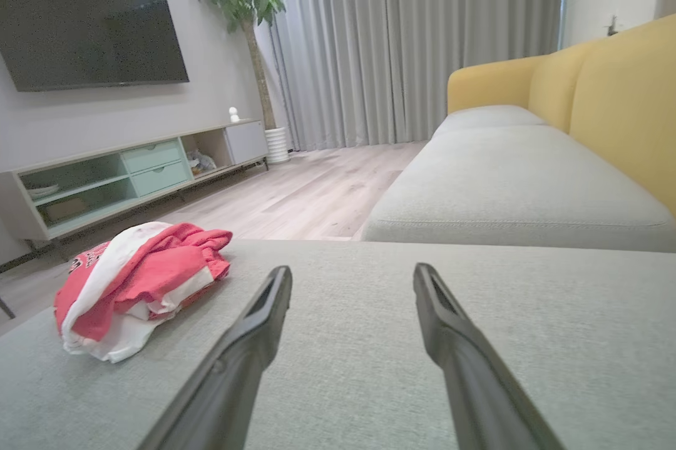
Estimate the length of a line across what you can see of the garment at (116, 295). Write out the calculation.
True size ≈ 21.4 cm
Opposite edges: (61, 344), (196, 226)
Apparent size = √((196 - 61)² + (344 - 226)²) = 179 px
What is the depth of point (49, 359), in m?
0.305
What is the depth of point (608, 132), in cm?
86.9
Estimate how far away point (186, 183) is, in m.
2.244
